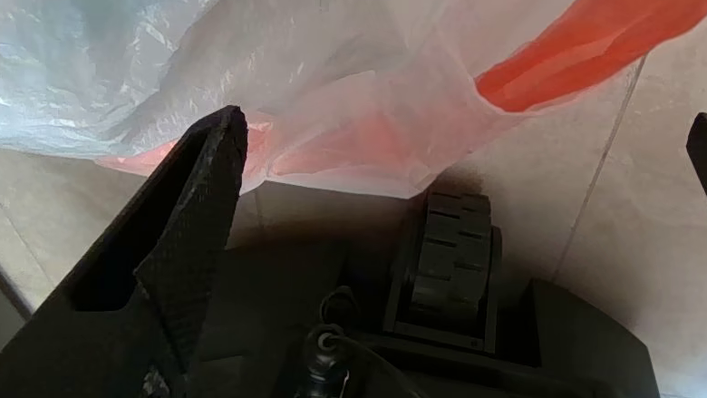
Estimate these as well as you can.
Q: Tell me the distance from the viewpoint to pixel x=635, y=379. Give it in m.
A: 0.485 metres.
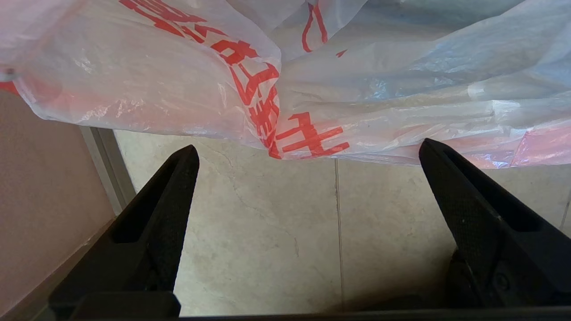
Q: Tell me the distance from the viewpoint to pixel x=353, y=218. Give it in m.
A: 0.395 metres.
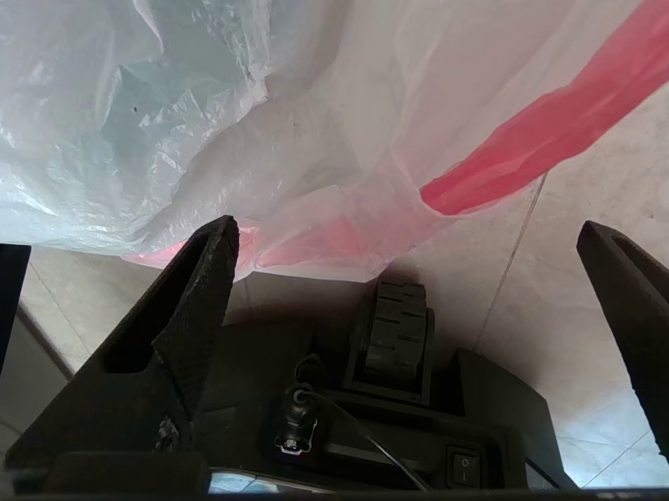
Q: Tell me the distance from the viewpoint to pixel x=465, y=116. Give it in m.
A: 0.366 metres.
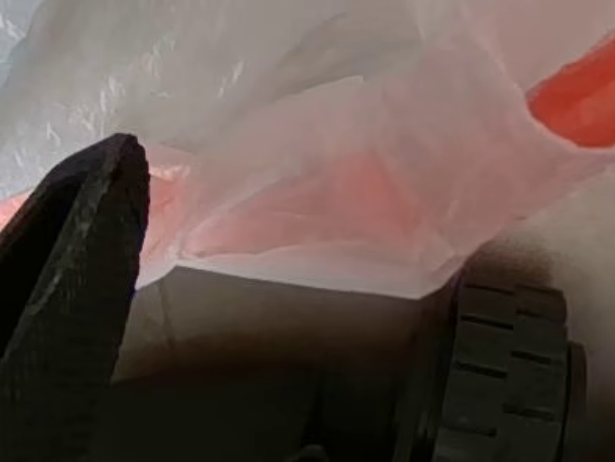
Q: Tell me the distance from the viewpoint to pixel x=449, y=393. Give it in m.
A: 0.446 metres.
